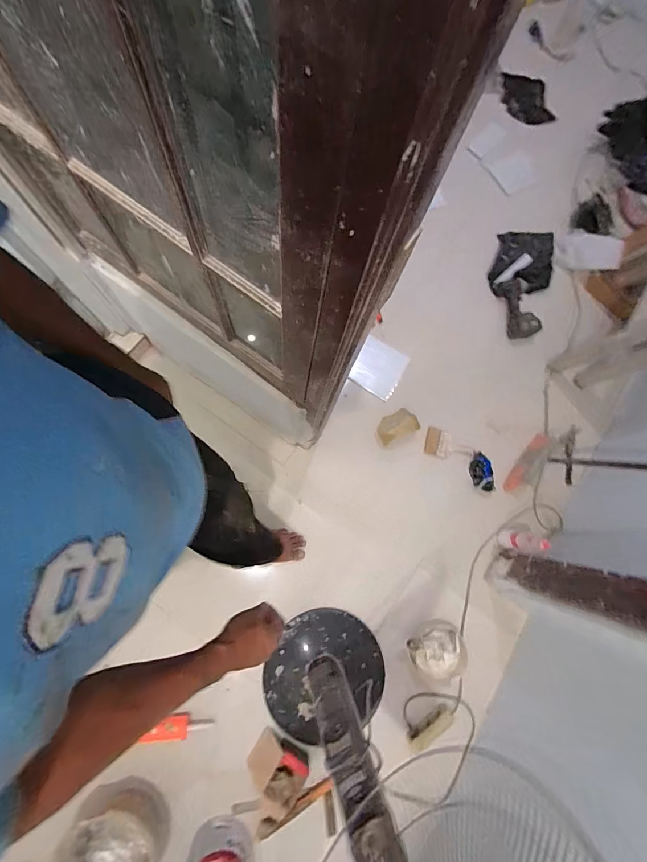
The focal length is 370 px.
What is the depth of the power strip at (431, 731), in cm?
116.5
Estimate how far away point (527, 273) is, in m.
1.593
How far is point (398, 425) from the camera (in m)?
1.400
